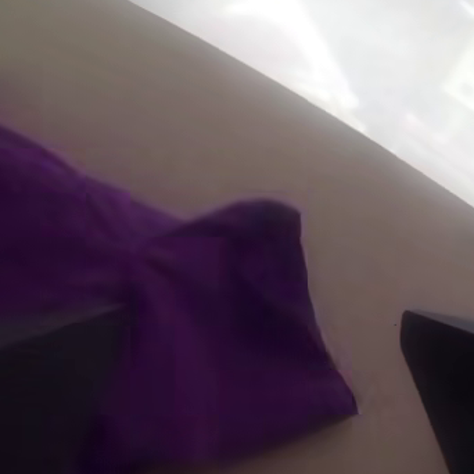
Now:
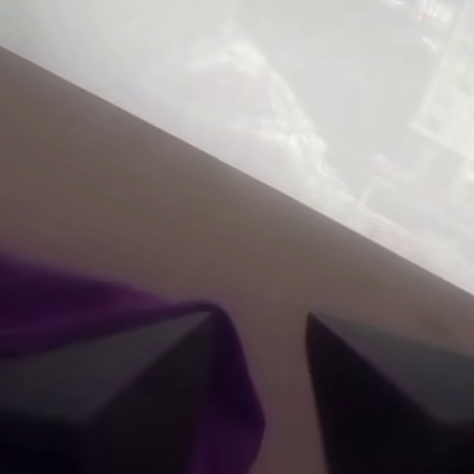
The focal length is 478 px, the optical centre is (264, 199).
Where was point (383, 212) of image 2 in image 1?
[431, 167]
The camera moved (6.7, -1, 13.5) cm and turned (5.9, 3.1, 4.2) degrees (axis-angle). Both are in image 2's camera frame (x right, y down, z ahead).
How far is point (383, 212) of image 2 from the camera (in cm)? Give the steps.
Match in image 1: (431, 167)
Lens distortion: too large to triangulate
Depth by eye ≈ 53.4 cm
